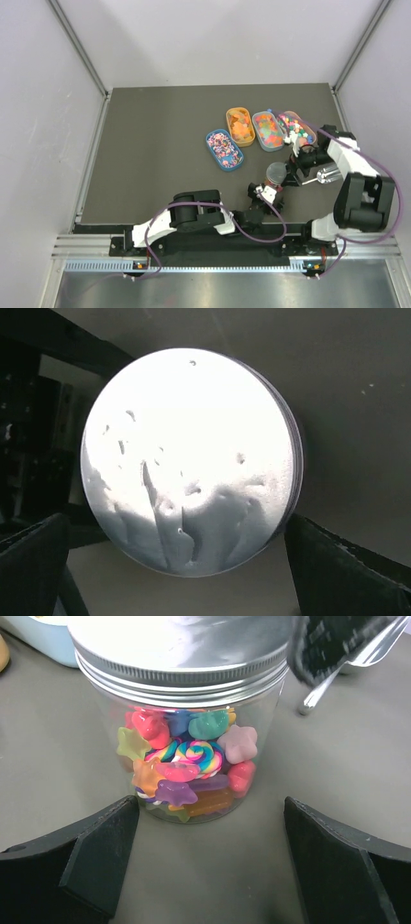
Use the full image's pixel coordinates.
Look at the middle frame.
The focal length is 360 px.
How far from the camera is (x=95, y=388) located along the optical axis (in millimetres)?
250

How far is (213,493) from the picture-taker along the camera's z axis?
0.128m

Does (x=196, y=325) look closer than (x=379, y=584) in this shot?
No

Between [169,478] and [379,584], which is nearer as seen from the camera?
[379,584]

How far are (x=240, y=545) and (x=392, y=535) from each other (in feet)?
0.389

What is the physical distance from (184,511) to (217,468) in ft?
0.065

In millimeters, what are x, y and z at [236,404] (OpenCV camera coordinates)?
(10, -20, 126)

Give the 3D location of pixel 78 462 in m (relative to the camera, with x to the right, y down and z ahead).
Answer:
(-0.092, 0.000, 0.255)

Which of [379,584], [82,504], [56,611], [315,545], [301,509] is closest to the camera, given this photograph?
[379,584]

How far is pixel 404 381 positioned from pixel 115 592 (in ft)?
0.761

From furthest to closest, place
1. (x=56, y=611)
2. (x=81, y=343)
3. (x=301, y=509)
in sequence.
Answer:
1. (x=56, y=611)
2. (x=301, y=509)
3. (x=81, y=343)

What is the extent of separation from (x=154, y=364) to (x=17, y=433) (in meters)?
0.110

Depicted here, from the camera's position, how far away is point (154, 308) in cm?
23.5

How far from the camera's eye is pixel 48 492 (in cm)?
22.2

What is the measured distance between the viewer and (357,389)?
0.666 feet

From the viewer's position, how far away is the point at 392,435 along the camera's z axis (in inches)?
7.85

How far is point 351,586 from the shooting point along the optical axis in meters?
0.093

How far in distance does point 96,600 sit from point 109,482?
0.167 meters

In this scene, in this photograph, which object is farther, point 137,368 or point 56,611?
point 56,611

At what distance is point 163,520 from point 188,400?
0.045 m

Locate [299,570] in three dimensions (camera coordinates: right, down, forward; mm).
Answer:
(35, 40, 133)

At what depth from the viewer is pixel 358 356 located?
202 mm

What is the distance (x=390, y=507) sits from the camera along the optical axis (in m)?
0.202
